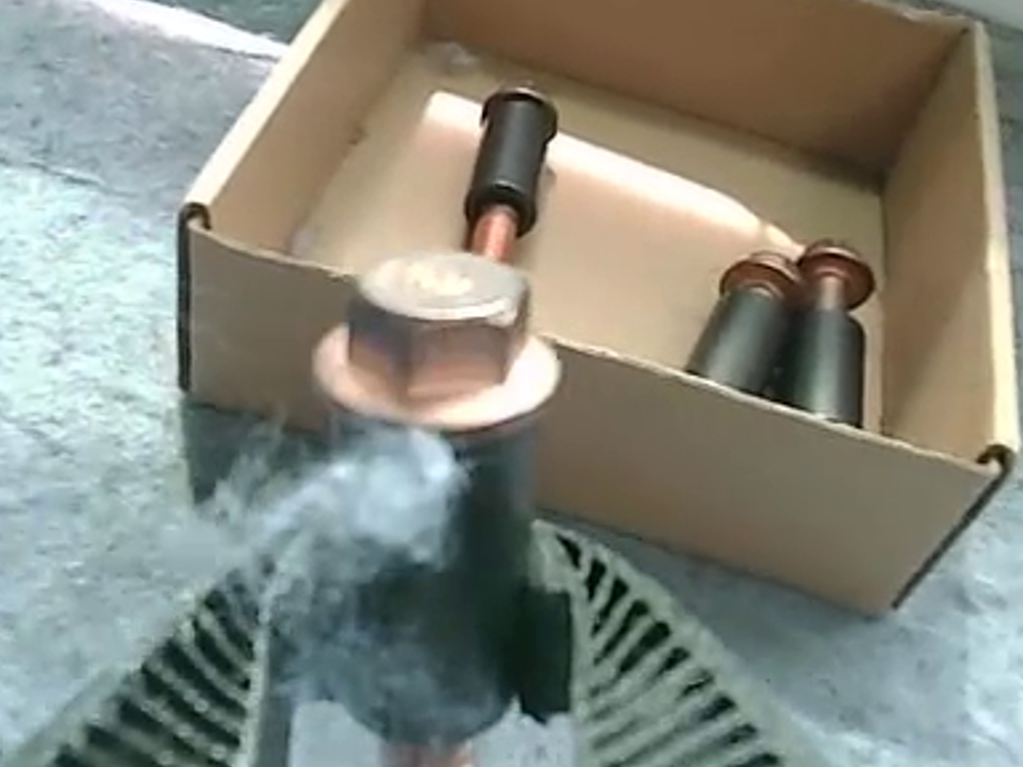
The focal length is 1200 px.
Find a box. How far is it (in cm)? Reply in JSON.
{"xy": [741, 102], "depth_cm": 33.8}
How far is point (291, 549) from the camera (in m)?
0.105
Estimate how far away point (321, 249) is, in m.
0.279
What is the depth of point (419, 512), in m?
0.099
